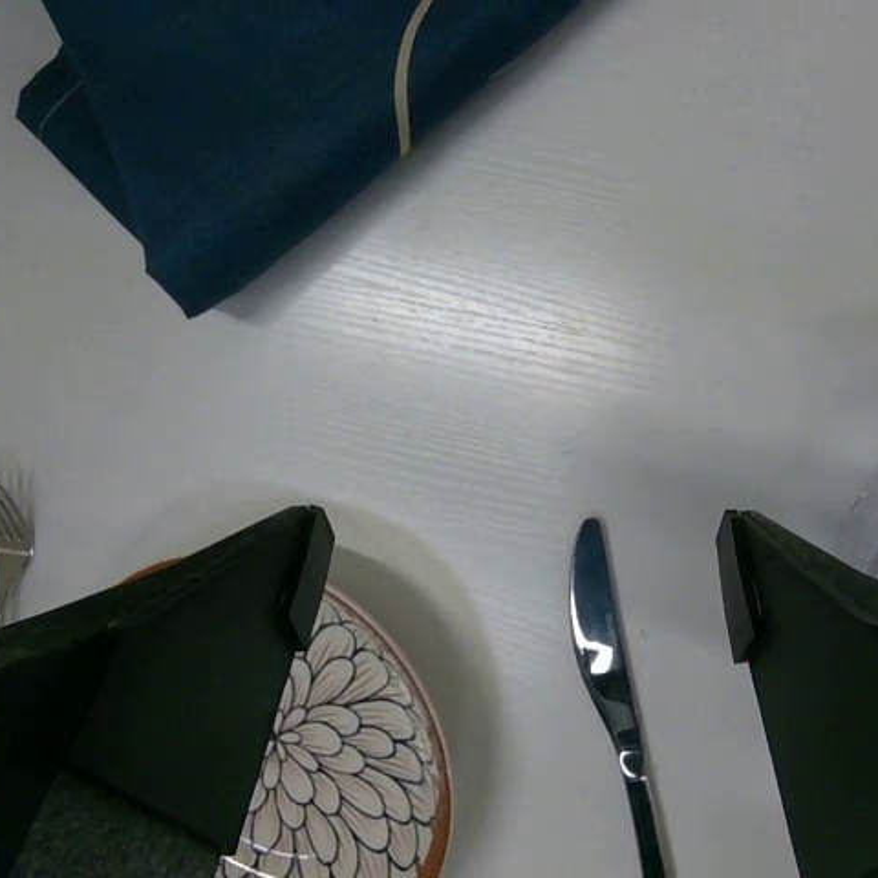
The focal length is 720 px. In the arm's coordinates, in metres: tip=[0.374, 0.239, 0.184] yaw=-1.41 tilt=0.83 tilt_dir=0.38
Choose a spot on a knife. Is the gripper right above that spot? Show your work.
Knife: pixel (600, 659)
Spot straight below the gripper: (624, 453)
Gap right in the picture: about -0.009 m
Gap up in the picture: about -0.093 m
Picture right, in the arm's axes = (cos(yaw), sin(yaw)) = (cos(-1.41), sin(-1.41)) = (0.160, -0.987)
Picture up, in the arm's axes = (-sin(yaw), cos(yaw)) = (0.987, 0.160)
Move = gap right * picture right + gap up * picture up = -0.009 * (0.160, -0.987) + (-0.093) * (0.987, 0.160) = (-0.093, -0.006) m
Goal = tip + move = (0.374, 0.239) + (-0.093, -0.006) = (0.281, 0.233) m
Distance to move = sqrt((-0.093)^2 + (-0.006)^2) = 0.093 m
Lined up (within 0.02 m)? 0.093 >= 0.02, so no
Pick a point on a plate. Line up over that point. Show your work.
Plate: pixel (359, 750)
Spot straight below the gripper: (624, 453)
Gap right in the picture: about -0.124 m
Gap up in the picture: about -0.147 m
Picture right, in the arm's axes = (cos(yaw), sin(yaw)) = (cos(-1.41), sin(-1.41)) = (0.160, -0.987)
Picture up, in the arm's axes = (-sin(yaw), cos(yaw)) = (0.987, 0.160)
Move = gap right * picture right + gap up * picture up = -0.124 * (0.160, -0.987) + (-0.147) * (0.987, 0.160) = (-0.165, 0.099) m
Goal = tip + move = (0.374, 0.239) + (-0.165, 0.099) = (0.209, 0.338) m
Distance to move = sqrt((-0.165)^2 + 0.099^2) = 0.192 m
Lined up already (within 0.02 m)? 0.192 >= 0.02, so no
